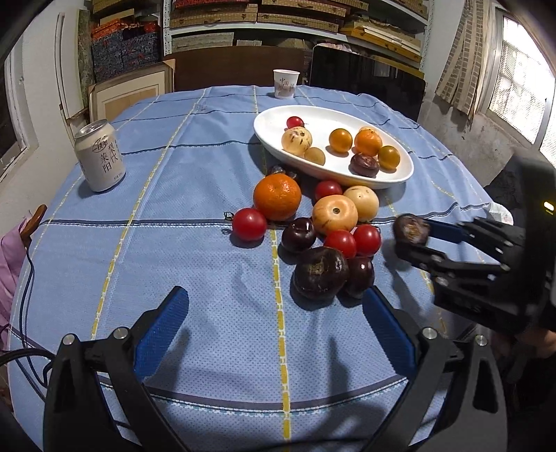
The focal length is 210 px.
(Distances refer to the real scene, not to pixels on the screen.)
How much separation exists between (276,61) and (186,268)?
4.562 ft

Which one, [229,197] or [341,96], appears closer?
[229,197]

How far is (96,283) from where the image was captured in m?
0.143

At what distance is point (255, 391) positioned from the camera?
0.110 m

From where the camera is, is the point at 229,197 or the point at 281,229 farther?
the point at 229,197

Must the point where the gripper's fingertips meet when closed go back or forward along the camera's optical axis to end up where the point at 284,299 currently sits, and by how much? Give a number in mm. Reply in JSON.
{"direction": "forward", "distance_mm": 28}

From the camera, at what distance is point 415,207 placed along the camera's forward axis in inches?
9.94

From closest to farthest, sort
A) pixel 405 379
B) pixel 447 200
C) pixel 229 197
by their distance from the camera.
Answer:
pixel 405 379 → pixel 229 197 → pixel 447 200

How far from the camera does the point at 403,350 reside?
0.201ft

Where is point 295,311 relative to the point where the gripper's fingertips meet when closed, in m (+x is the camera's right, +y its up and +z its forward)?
(0.016, -0.028, 0.022)

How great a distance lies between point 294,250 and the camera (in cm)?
17.5

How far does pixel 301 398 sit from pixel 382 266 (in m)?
0.139

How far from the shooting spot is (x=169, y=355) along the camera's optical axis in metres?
0.119

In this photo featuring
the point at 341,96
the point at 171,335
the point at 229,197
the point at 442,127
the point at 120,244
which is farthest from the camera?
the point at 442,127

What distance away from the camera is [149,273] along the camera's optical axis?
0.161m

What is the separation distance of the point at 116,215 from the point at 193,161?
13.0 cm

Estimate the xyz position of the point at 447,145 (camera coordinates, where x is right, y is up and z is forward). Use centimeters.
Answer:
(135.7, 65.4, 117.0)

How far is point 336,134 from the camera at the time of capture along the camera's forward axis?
0.936ft

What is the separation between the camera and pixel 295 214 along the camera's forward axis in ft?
0.725

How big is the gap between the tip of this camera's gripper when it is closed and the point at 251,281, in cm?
4.2

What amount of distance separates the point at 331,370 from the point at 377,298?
0.071 metres

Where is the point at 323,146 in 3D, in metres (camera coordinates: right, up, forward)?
(0.077, 0.130, 0.316)

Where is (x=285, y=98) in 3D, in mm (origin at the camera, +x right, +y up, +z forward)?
(31, 363, 515)

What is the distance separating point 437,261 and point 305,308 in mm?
109

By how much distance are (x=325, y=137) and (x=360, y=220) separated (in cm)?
19.6

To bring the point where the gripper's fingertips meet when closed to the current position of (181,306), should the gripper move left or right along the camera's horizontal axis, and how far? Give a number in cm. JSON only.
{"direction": "left", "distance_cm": 4.9}

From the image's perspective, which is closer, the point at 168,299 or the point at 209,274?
the point at 168,299
